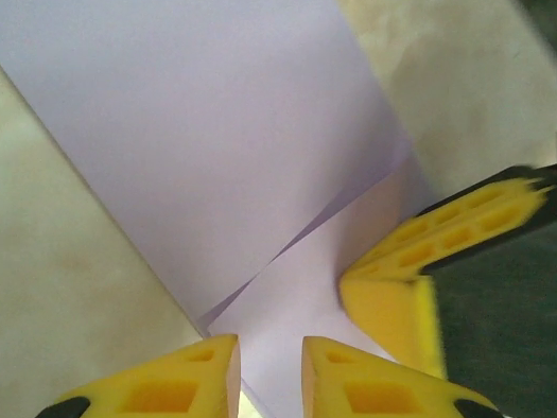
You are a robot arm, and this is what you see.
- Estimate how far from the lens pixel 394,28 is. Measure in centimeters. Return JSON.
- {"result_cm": 15.0}
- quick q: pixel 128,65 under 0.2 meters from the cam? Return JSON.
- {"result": true}
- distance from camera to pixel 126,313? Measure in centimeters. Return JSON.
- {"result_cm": 10.8}
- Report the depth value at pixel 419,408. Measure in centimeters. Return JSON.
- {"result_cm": 6.4}
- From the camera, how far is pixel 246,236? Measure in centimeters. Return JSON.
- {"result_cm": 12.4}
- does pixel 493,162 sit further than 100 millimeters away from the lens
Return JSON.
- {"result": true}
